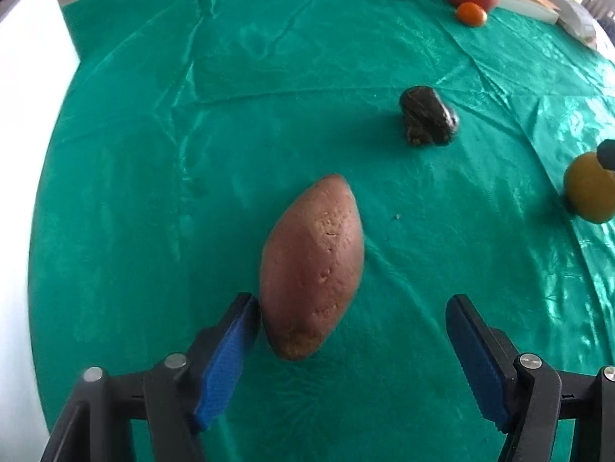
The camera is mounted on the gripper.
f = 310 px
**After the reddish-brown sweet potato and the dark wrinkled fruit at pixel column 432, row 122 trade places, the dark wrinkled fruit at pixel column 432, row 122 ends up on which side of where it started in the image, left or right?
a) left
b) right**
a

**Should I tell a person facing the camera to turn to their right from the reddish-brown sweet potato to find the dark wrinkled fruit at pixel column 432, row 122?
a) no
b) yes**
a

**If the only one of the reddish-brown sweet potato and the dark wrinkled fruit at pixel column 432, row 122 left unmoved is the one nearest the lens, is the reddish-brown sweet potato left unmoved?
a) yes
b) no**
a

**With +z pointing forward from the camera, does the dark wrinkled fruit at pixel column 432, row 122 have the lesser z coordinate compared with the reddish-brown sweet potato?
a) no
b) yes**
a

